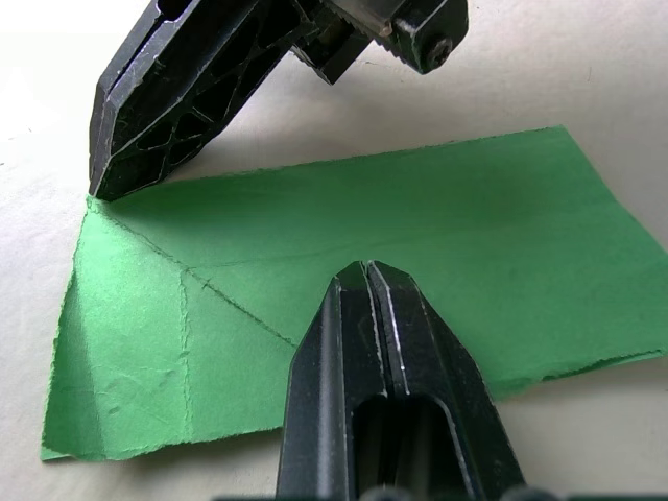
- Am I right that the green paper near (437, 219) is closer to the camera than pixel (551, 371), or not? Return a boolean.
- false
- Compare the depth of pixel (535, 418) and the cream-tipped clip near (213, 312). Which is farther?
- not in this picture
